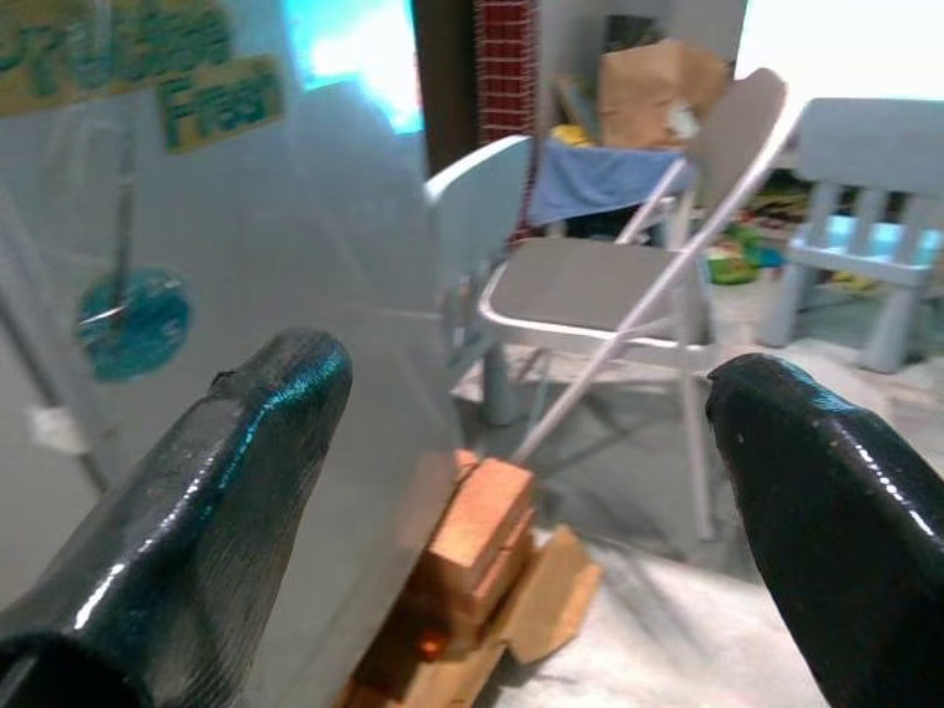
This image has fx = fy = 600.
Quick one: is the round blue sticker located at 133,323 under 5 cm wide? Reply YES or NO.
NO
How far does the camera sit from the round blue sticker located at 133,323?
35.5 cm
